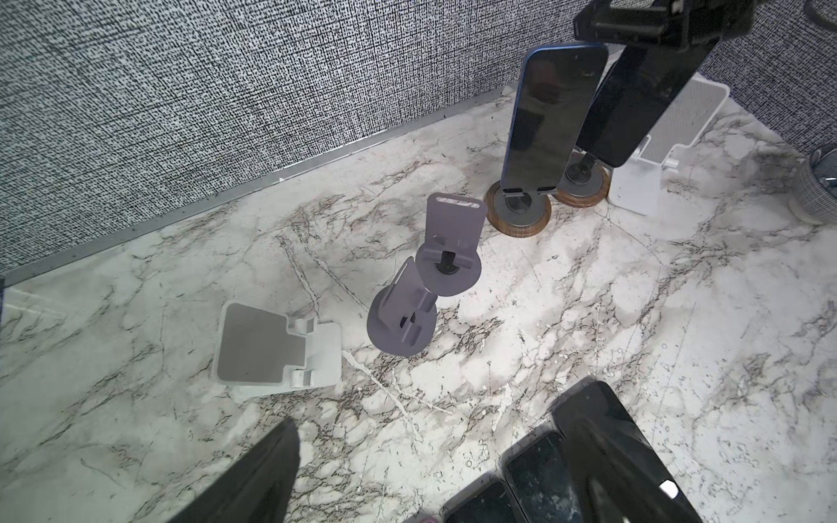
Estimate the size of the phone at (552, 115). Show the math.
Actual span ≈ 15.0 cm
Endpoints: (535, 193), (569, 43)
Span in pixels = sqrt((569 - 535)^2 + (193 - 43)^2) = 154 px
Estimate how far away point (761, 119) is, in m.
0.54
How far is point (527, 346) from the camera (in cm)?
34.3
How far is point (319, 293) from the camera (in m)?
0.37
